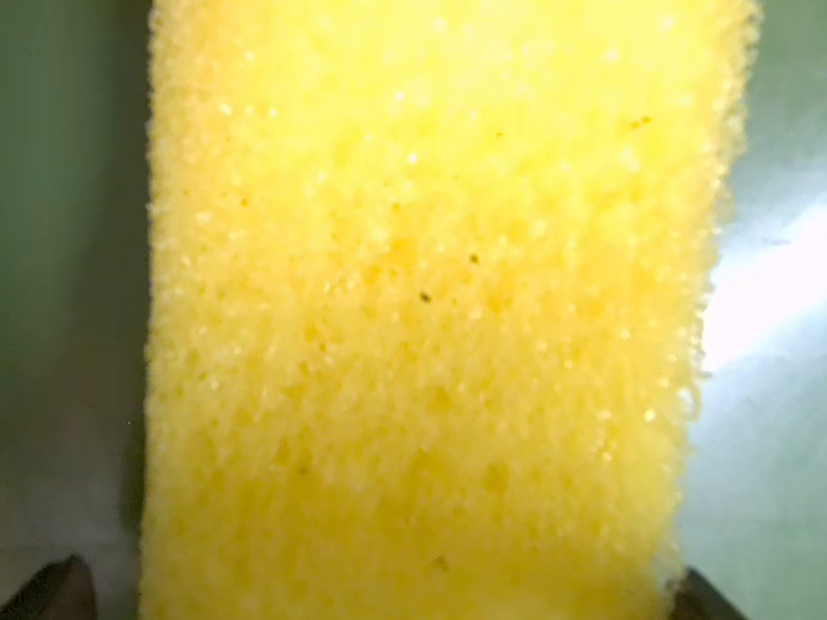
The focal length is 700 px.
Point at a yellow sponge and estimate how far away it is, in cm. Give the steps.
Location: (457, 7)
Endpoints: (151, 261), (701, 304)
Span in pixels = √((701 − 151)² + (304 − 261)²) = 552 px
Real span ≈ 6.3 cm
Depth = focal length × real span / span in pixels = 700 × 6.3 / 552 = 8.0 cm
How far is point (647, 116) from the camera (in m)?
0.078
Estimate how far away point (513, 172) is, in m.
0.079
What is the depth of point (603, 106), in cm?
7.8
